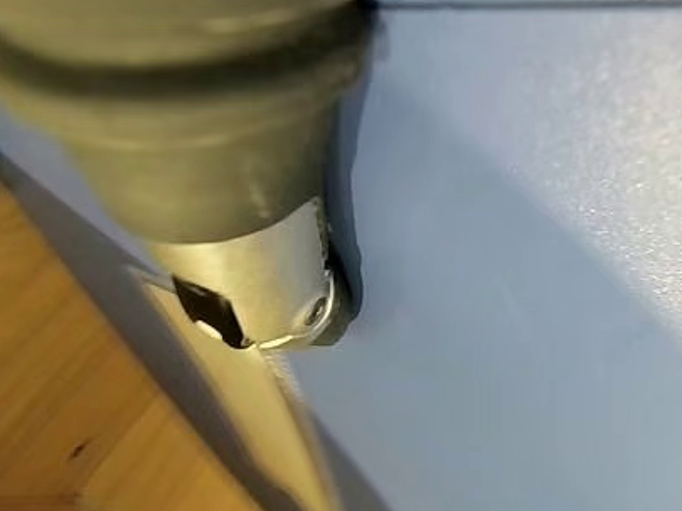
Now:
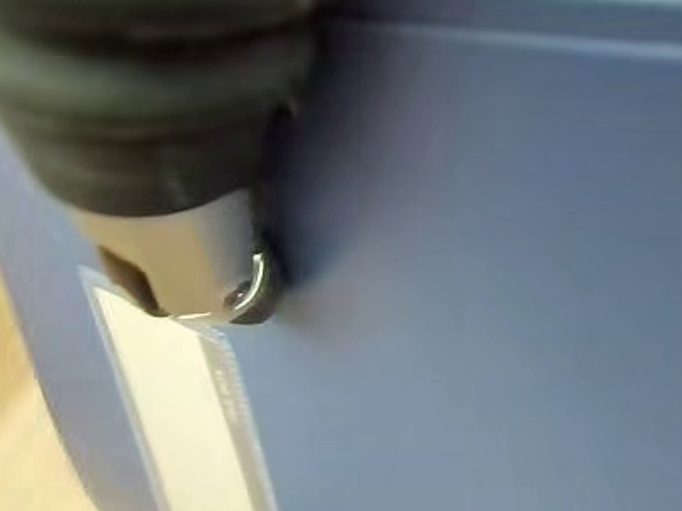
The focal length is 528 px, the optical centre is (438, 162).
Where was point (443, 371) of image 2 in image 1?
out of view
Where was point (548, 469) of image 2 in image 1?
out of view
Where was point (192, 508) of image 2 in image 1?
out of view
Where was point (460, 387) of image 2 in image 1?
out of view
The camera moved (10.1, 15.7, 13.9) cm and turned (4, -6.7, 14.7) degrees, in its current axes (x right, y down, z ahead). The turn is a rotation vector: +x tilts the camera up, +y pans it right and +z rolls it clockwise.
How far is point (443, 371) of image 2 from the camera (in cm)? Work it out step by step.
Match in image 1: out of view, so can't triangulate
Estimated depth ≈ 9.9 cm
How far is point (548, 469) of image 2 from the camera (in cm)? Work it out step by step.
Match in image 1: out of view, so can't triangulate
Estimated depth ≈ 10.2 cm
